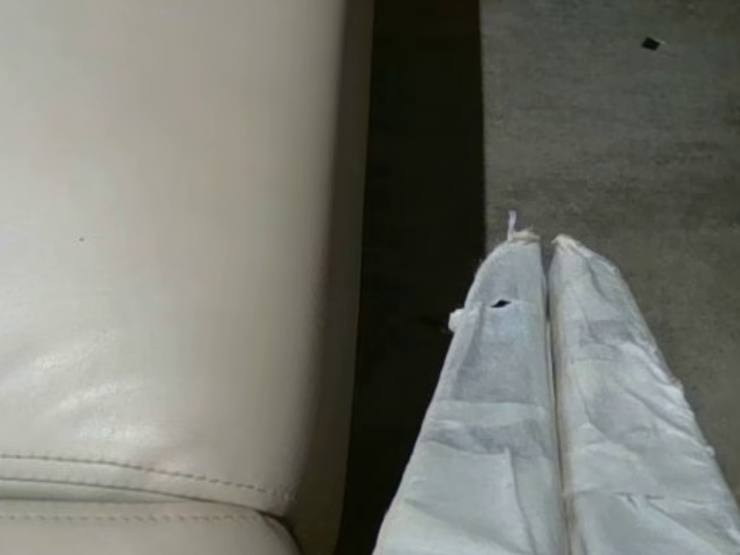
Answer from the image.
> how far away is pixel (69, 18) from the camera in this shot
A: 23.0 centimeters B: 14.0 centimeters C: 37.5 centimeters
C: 37.5 centimeters
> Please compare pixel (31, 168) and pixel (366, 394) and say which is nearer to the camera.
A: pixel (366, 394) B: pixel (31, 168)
B: pixel (31, 168)
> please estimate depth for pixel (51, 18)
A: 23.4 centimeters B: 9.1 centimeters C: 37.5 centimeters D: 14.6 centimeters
C: 37.5 centimeters
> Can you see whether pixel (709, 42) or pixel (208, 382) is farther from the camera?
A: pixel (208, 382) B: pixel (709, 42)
B: pixel (709, 42)
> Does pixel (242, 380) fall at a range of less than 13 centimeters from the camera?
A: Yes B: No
B: No
